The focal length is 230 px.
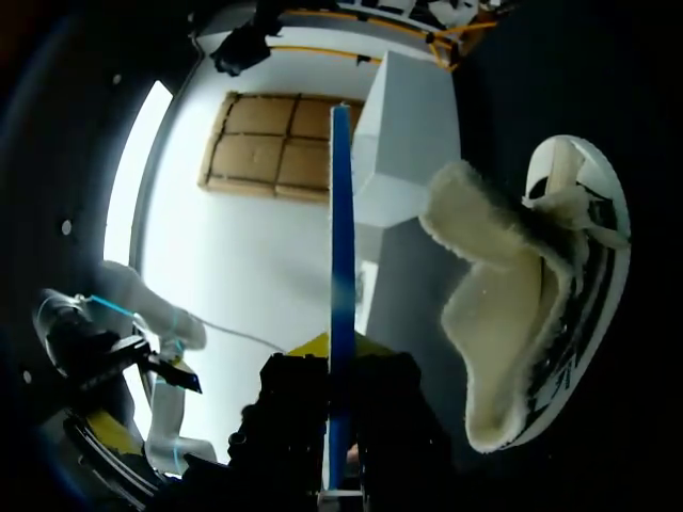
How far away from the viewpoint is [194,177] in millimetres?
1442

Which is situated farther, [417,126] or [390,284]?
[390,284]

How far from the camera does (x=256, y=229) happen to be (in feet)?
4.89

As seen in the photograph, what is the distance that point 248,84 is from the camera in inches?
56.85

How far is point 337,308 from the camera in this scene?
0.270 feet

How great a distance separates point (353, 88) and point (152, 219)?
2.02m

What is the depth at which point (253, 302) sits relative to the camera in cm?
150.2

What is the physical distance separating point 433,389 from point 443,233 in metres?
0.27

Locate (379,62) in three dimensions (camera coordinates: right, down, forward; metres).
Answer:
(0.236, -1.160, 1.008)

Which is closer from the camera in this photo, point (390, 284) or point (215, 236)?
point (390, 284)

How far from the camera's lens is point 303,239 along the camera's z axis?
151.6cm

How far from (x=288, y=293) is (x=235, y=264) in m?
0.44

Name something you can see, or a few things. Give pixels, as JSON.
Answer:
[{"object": "shoe", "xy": [571, 289]}, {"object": "insole", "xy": [338, 268]}]

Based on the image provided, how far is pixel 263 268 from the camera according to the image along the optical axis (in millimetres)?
1502

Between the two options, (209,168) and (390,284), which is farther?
(209,168)

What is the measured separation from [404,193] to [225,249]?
1.47 m

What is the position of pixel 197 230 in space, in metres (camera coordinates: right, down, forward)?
(-1.077, -0.159, 1.458)

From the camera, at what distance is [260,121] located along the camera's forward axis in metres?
1.34
